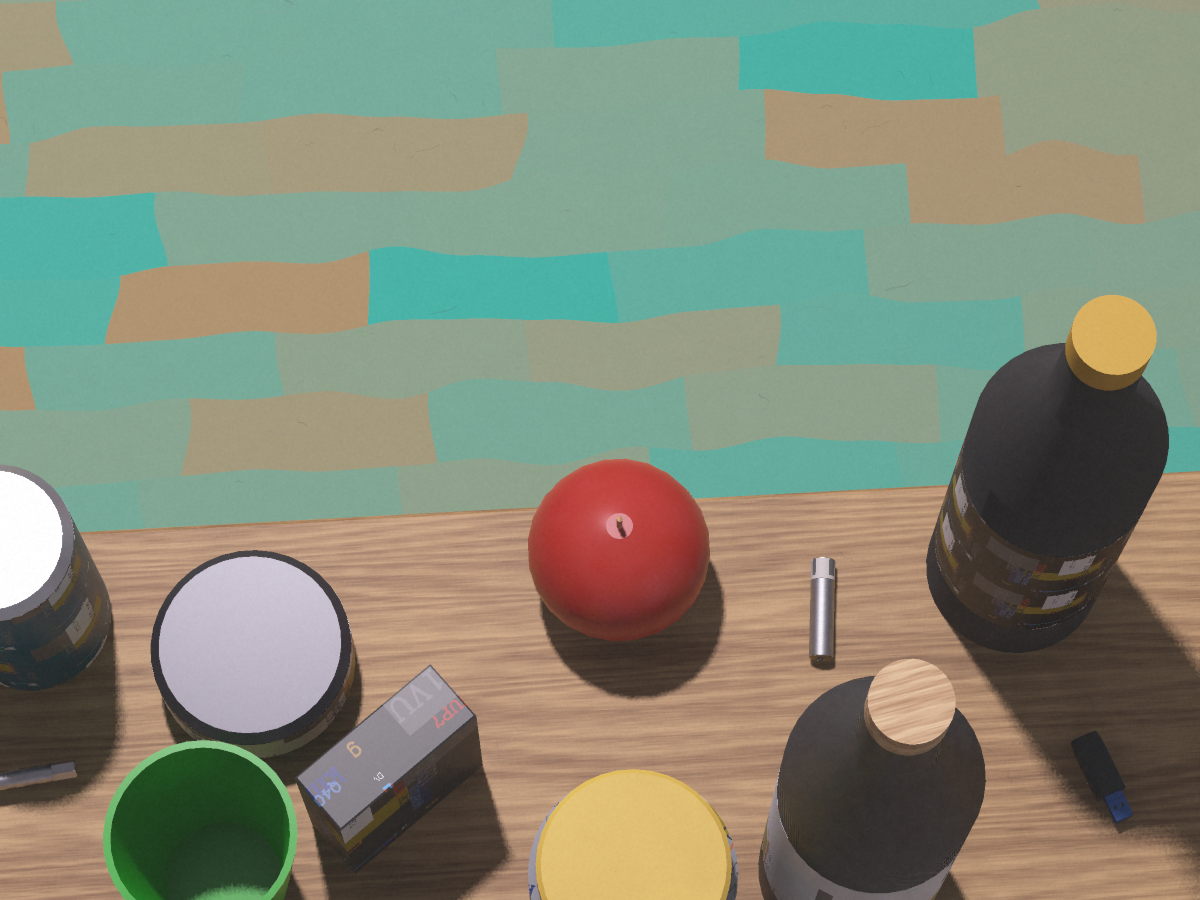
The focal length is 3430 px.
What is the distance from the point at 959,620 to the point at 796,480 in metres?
0.777

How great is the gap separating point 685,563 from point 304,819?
0.647ft

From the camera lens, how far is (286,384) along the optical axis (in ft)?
7.436

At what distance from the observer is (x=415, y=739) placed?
4.518 ft

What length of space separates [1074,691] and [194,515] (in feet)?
2.936

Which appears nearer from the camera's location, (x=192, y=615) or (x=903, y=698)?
(x=903, y=698)

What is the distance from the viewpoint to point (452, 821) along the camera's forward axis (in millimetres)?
1461

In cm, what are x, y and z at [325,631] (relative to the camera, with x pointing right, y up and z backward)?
(-11.6, -7.7, -145.0)

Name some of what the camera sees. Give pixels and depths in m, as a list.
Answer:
- can (253,652): 1.447 m
- plug (1102,775): 1.458 m

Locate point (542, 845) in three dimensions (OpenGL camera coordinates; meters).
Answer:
(-0.022, -0.152, -1.323)

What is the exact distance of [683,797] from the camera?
132.8cm

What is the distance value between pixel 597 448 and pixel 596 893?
37.49 inches

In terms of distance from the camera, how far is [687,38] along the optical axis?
2344 mm

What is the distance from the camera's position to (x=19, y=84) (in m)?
2.332

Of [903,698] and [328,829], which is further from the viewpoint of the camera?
[328,829]

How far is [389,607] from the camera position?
4.886ft

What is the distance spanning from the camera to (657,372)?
227.0cm

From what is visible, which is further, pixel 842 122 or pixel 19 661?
pixel 842 122
